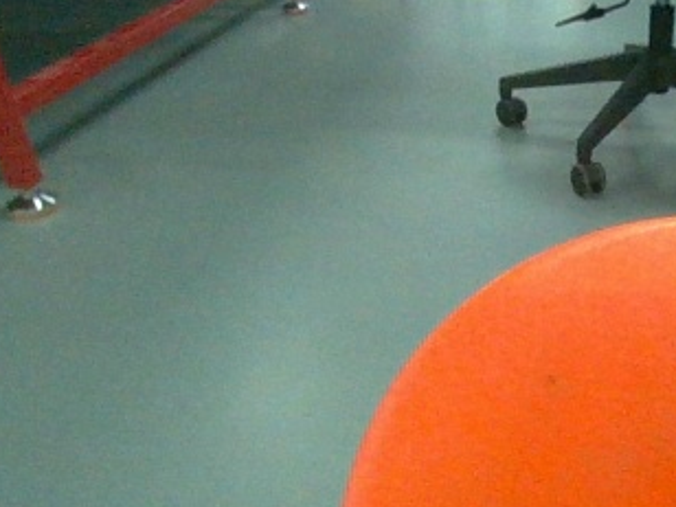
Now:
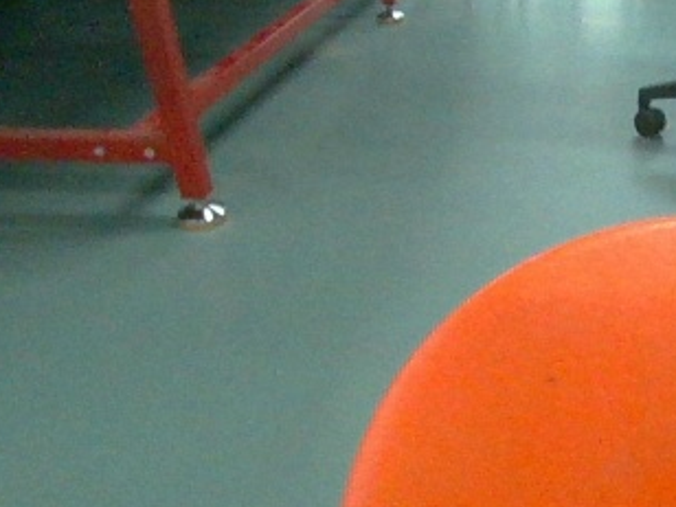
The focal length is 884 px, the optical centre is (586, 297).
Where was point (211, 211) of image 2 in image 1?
[42, 201]
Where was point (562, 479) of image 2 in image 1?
moved
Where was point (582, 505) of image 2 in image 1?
moved
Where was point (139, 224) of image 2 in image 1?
out of view
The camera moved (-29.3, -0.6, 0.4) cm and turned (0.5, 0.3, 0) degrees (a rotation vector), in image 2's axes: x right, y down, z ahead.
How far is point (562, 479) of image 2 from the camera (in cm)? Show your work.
In image 1: it moved, so can't triangulate
Estimated depth ≈ 6.8 cm
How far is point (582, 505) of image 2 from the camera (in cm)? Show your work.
In image 1: it moved, so can't triangulate
Estimated depth ≈ 6.7 cm
